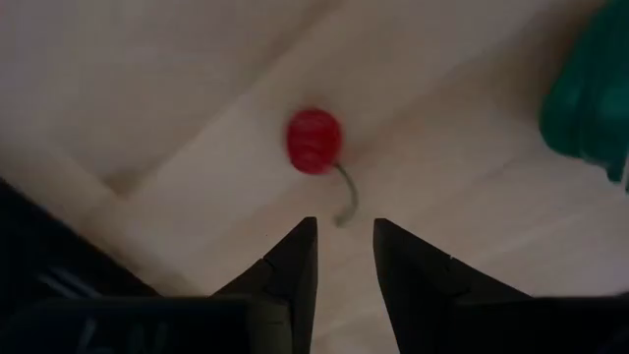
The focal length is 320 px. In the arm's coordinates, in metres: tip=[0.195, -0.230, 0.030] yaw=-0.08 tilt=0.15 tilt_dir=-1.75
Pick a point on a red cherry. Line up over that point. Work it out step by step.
Red cherry: at (314, 140)
Where the gripper would land: (340, 177)
Offset right in the image ≈ -0.011 m
Offset up in the image ≈ 0.023 m
Image right, in the arm's axes = (cos(yaw), sin(yaw)) = (cos(-0.08), sin(-0.08)) = (0.997, -0.080)
Image up, in the arm's axes = (-sin(yaw), cos(yaw)) = (0.080, 0.997)
Move = offset right × image right + offset up × image up = -0.011 × (0.997, -0.080) + 0.023 × (0.080, 0.997) = (-0.009, 0.024) m
Target = tip + move = (0.195, -0.230) + (-0.009, 0.024) = (0.186, -0.206) m
Distance to move = √((-0.009)² + 0.024²) = 0.026 m
Lined up already (within 0.02 m)? 0.026 ≥ 0.02, so no
